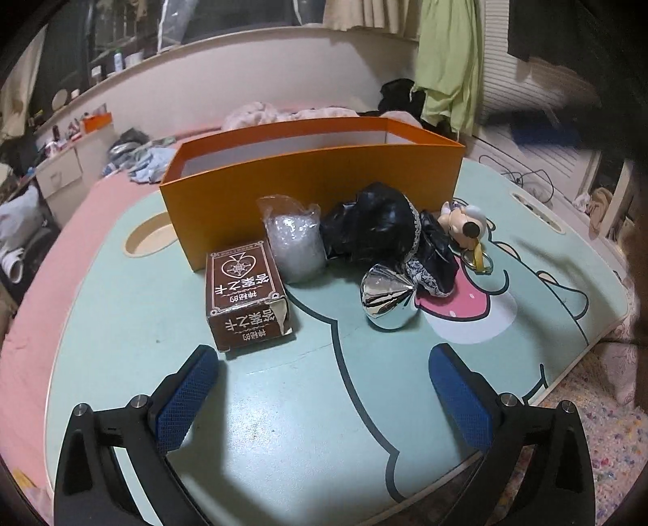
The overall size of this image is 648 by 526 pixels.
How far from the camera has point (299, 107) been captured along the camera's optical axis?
115.4 cm

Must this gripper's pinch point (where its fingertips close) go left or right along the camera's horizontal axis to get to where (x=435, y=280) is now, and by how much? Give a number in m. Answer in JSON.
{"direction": "right", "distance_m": 0.063}

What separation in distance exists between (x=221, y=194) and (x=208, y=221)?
1.9 centimetres

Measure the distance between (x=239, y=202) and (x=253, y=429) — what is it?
118 mm

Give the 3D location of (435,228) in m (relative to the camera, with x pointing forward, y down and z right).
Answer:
(0.143, -0.029, 0.069)

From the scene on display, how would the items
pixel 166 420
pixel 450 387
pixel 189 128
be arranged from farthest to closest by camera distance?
pixel 189 128
pixel 450 387
pixel 166 420

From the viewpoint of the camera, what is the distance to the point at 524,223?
213 mm

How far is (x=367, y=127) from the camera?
0.261m

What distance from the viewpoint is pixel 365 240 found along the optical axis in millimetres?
131

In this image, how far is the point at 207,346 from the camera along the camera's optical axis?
10.3cm

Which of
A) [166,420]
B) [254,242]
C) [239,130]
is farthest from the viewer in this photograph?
[239,130]

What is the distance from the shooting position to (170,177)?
13.8 cm

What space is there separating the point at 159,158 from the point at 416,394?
1.186 meters

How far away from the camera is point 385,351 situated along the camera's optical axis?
0.117 meters

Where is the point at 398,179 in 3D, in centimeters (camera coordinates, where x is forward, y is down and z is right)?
(17.0, -7.1, 5.5)

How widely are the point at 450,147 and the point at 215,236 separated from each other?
0.615 feet

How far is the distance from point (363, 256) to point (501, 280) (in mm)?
109

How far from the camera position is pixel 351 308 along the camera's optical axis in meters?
0.137

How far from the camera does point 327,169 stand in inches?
5.54

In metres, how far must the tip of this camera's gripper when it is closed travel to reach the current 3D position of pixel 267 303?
0.040

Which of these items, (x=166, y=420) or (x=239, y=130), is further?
(x=239, y=130)

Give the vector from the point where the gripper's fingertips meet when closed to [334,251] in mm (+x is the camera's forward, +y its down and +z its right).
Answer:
(12, -48, 6)

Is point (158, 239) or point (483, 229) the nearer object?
point (483, 229)

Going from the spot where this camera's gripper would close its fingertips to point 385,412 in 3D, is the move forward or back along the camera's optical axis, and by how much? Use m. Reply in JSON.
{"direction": "back", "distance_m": 0.036}

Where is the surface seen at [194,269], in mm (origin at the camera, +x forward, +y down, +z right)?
(156, -4, -90)

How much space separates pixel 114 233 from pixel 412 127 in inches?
13.66
